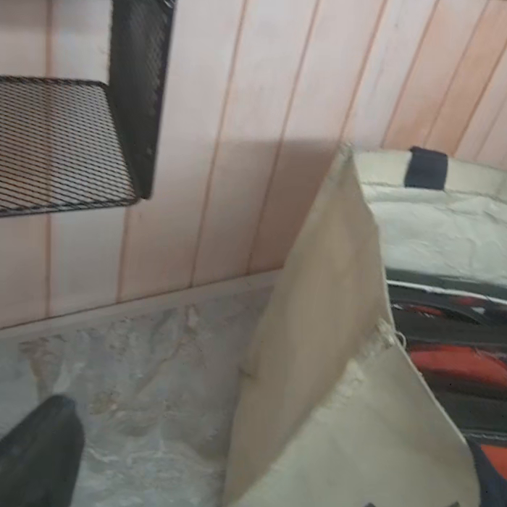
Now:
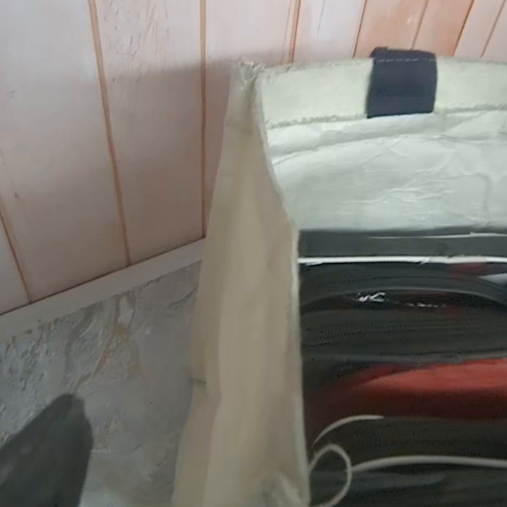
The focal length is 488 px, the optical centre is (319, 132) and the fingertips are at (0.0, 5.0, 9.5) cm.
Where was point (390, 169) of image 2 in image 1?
[411, 226]
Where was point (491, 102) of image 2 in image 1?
[479, 190]
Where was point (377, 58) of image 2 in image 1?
[414, 152]
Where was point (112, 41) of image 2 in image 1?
[231, 118]
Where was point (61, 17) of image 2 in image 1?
[207, 99]
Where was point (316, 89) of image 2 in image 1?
[380, 164]
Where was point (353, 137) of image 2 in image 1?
[393, 199]
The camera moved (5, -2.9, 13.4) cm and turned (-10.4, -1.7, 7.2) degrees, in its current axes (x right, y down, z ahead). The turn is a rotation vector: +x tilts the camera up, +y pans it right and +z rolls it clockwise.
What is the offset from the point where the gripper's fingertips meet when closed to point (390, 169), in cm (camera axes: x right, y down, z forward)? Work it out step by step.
Match in image 1: (411, 226)
Lens distortion: small, but non-square pixels can throw off triangulation
Estimated depth: about 24.4 cm
Right of the camera: about 3.5 cm
Down from the camera: about 1.7 cm
Offset = (right, down, depth) - fingertips = (3.5, 1.7, 24.4) - (0.0, 5.0, 9.5) = (3.5, -3.3, 14.9) cm
Would the fingertips close on that exact spot? no
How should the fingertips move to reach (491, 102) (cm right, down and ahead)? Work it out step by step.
Match in image 1: (479, 190)
Lens distortion: small, but non-square pixels can throw off triangulation
Estimated depth: about 23.6 cm
Right of the camera = (x - centre x) * depth / focal length = (491 - 319) * 23.6 / 488 = 8.3 cm
Down from the camera = (y - centre y) * depth / focal length = (102 - 132) * 23.6 / 488 = -1.5 cm
Offset = (right, down, depth) - fingertips = (8.3, -1.5, 23.6) - (0.0, 5.0, 9.5) = (8.3, -6.5, 14.1) cm
Would the fingertips close on that exact spot? no
